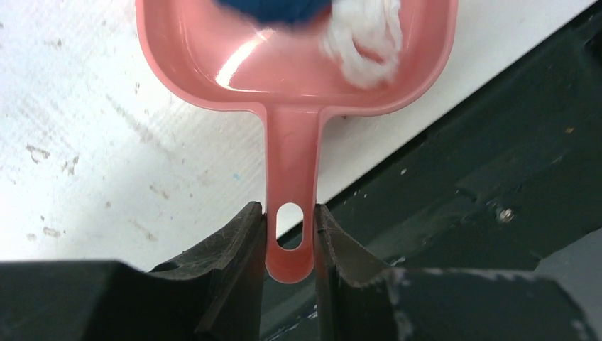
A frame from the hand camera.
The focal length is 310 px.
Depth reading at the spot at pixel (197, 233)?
~21.5 cm
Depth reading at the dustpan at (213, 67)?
~15.4 cm
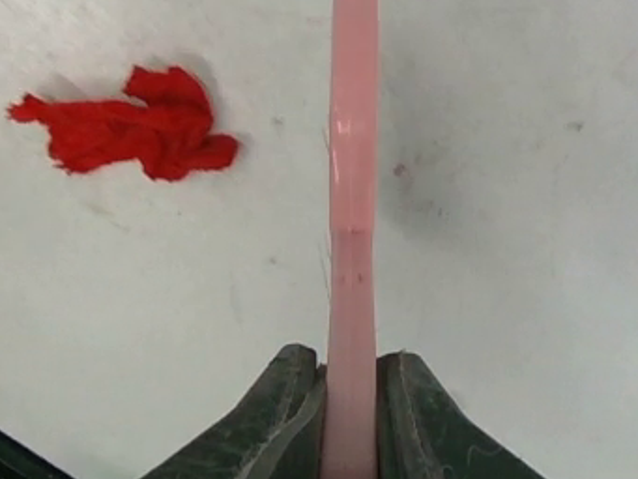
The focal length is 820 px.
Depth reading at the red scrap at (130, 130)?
~31.5 cm
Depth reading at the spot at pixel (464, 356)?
~37.4 cm
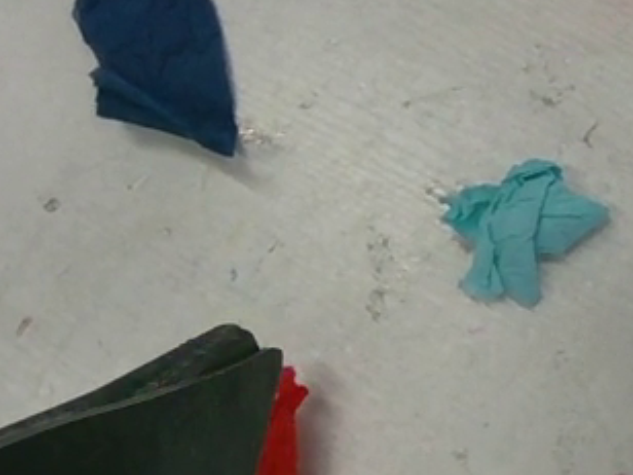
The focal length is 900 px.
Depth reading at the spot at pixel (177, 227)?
~33.2 cm
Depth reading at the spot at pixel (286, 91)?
~33.2 cm
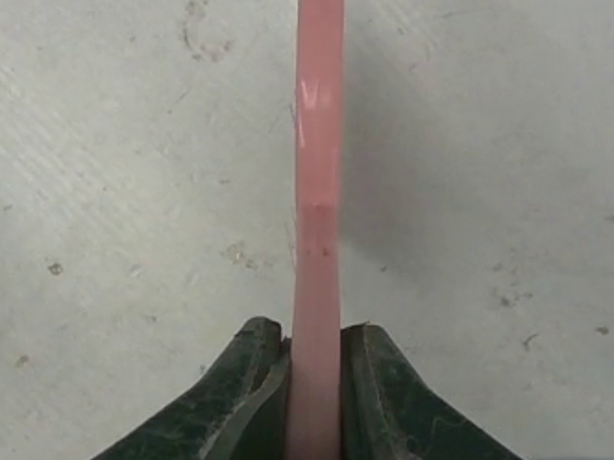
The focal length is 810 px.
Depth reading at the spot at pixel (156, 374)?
~33.2 cm
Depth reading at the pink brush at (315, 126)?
~16.5 cm
